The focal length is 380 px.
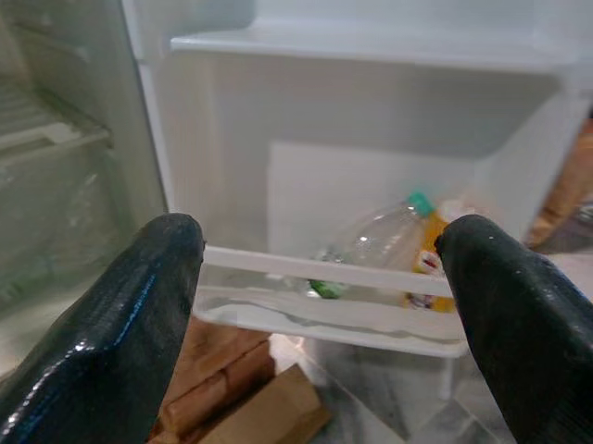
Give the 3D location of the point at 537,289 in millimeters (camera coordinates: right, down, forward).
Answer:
(43, 13, 65)

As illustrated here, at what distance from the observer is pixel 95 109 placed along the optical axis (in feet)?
1.559

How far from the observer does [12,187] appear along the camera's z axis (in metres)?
0.468

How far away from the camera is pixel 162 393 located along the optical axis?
2.94 inches

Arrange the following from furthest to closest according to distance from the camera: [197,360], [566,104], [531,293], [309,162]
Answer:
1. [197,360]
2. [309,162]
3. [566,104]
4. [531,293]

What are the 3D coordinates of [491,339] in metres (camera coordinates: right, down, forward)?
(0.041, 0.026, 0.077)

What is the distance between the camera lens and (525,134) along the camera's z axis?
305mm

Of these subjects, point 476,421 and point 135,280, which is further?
point 476,421

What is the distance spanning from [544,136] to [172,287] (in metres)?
0.316

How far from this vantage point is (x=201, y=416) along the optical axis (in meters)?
0.612

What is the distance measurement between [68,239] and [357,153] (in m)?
0.453

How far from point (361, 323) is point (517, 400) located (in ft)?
1.158

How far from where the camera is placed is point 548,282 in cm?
6.6

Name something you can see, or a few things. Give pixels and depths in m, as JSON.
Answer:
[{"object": "orange bottle", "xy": [428, 263], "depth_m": 0.390}, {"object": "green cap", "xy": [421, 204], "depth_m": 0.386}]

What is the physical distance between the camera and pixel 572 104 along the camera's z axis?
0.262 m

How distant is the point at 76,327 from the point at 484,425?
2.766 ft

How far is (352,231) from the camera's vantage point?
0.433 metres

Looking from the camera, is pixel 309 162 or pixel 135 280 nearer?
pixel 135 280
